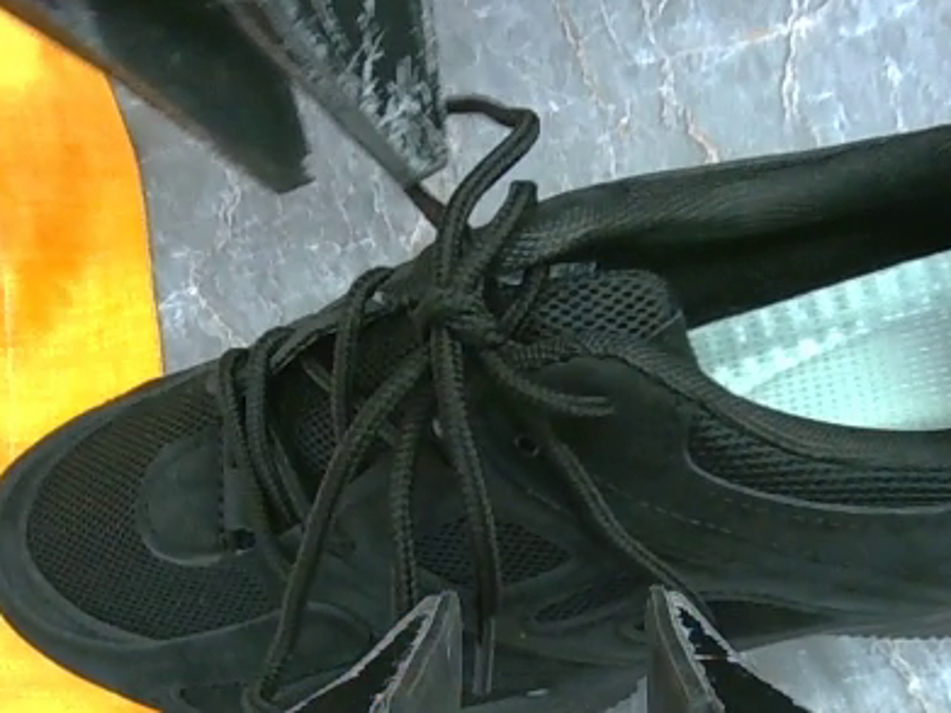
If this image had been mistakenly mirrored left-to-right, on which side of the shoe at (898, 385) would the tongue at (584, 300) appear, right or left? right
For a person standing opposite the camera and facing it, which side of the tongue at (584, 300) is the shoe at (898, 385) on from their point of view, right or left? left
